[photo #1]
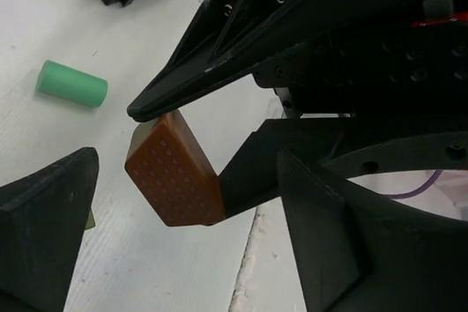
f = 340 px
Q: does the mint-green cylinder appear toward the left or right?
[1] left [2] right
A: [1] left
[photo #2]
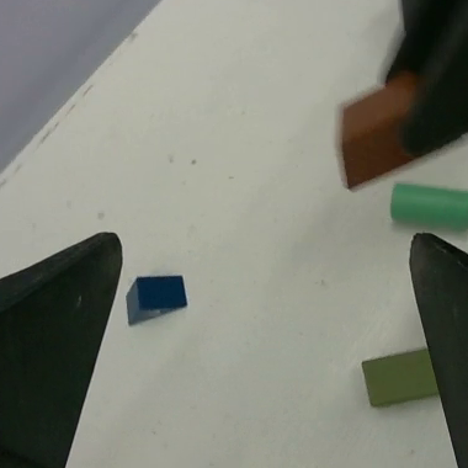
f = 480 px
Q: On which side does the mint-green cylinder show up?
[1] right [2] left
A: [1] right
